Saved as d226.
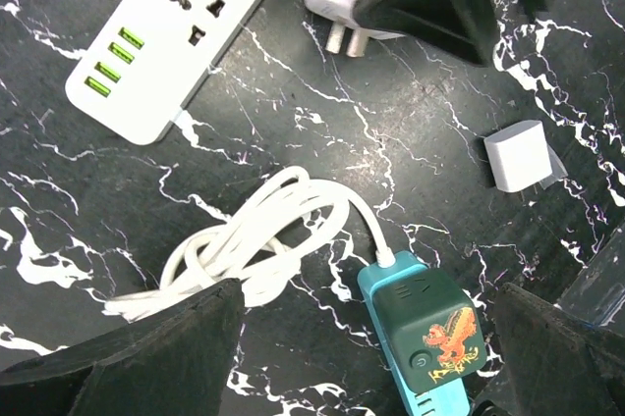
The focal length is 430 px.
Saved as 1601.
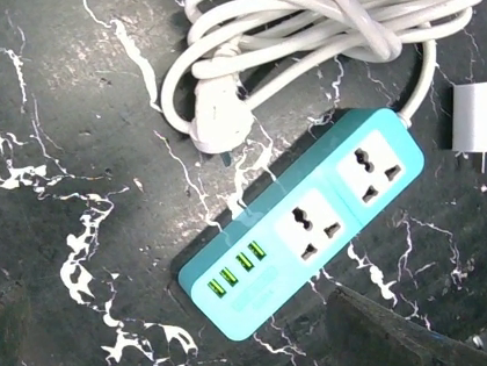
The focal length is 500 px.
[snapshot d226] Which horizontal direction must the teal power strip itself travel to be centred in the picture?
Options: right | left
left
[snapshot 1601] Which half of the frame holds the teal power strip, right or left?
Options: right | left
right
